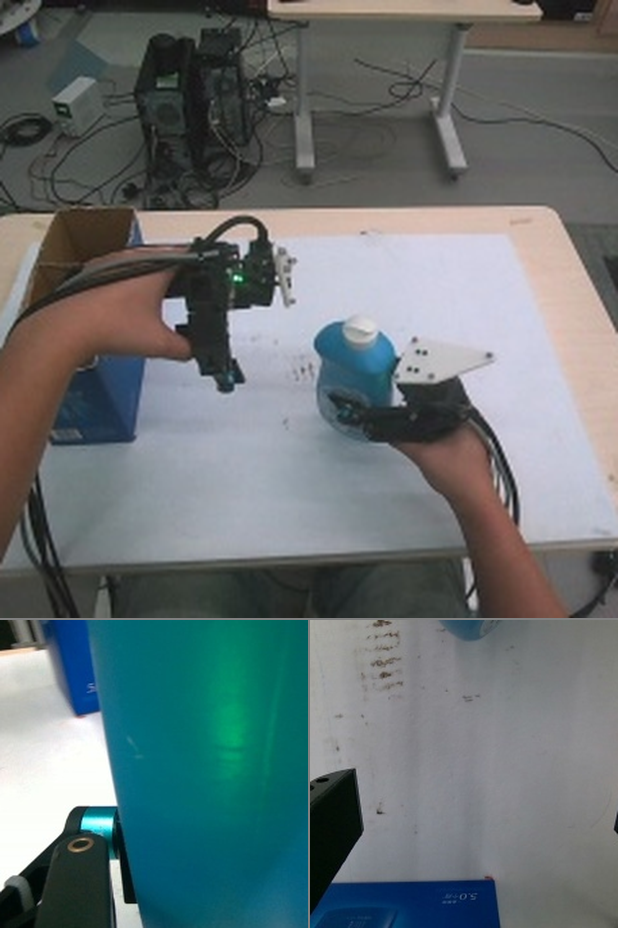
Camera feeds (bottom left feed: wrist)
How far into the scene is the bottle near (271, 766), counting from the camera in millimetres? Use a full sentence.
The estimated depth of the bottle near (271, 766) from the camera is 46 mm.
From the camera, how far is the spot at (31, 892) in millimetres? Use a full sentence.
The spot at (31, 892) lies at roughly 81 mm from the camera.
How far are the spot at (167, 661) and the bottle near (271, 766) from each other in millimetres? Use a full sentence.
The spot at (167, 661) and the bottle near (271, 766) are 23 mm apart.
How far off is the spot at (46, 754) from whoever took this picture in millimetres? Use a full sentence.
The spot at (46, 754) lies at roughly 299 mm from the camera.
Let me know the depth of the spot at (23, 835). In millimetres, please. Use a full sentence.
The scene depth at the spot at (23, 835) is 228 mm.
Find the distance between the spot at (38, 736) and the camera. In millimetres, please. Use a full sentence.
The distance between the camera and the spot at (38, 736) comes out to 321 mm.
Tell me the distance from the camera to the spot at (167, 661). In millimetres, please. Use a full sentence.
From the lens, the spot at (167, 661) is about 42 mm away.
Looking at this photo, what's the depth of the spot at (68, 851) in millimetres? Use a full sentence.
The distance between the lens and the spot at (68, 851) is 76 mm.
